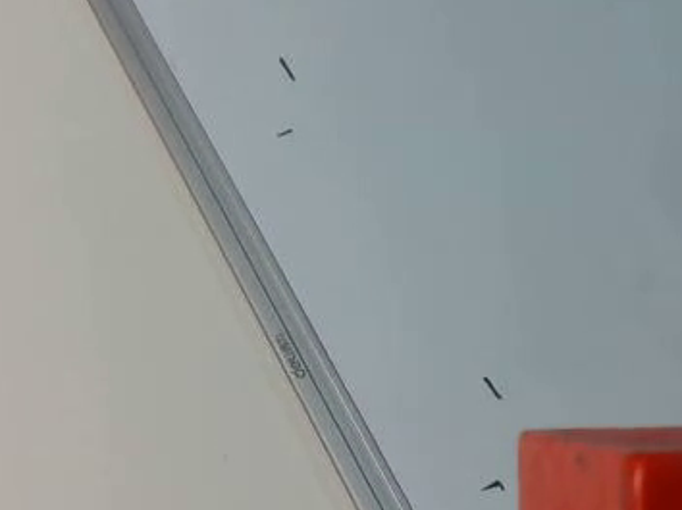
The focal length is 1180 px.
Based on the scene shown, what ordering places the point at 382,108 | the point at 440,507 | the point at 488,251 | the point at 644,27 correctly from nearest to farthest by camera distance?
the point at 440,507 < the point at 488,251 < the point at 382,108 < the point at 644,27

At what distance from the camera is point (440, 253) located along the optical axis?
503 mm

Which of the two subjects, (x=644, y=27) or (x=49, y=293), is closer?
(x=49, y=293)

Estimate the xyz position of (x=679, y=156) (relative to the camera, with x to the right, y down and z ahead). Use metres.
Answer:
(0.156, -0.045, 0.545)

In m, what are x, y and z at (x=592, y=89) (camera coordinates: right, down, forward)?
(0.120, -0.079, 0.566)

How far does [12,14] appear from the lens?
1.876 feet

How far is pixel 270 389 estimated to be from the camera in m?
0.464

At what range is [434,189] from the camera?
523 mm

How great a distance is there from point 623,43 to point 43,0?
28.0 centimetres

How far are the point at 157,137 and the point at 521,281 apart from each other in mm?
174

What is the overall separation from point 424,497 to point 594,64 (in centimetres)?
24.7

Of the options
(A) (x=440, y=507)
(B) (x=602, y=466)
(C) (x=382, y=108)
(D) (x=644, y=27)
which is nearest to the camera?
(B) (x=602, y=466)

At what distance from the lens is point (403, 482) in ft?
1.444

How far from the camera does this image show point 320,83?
21.84 inches

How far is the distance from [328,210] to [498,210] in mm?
75

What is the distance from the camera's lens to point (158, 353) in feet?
1.542

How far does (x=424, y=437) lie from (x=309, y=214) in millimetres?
115

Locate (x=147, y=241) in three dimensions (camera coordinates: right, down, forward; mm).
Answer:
(-81, -6, 501)

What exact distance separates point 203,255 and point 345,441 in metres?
0.106

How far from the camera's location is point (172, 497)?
43.5 centimetres

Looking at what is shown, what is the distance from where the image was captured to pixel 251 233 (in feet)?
1.652

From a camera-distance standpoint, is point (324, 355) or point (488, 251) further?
point (488, 251)
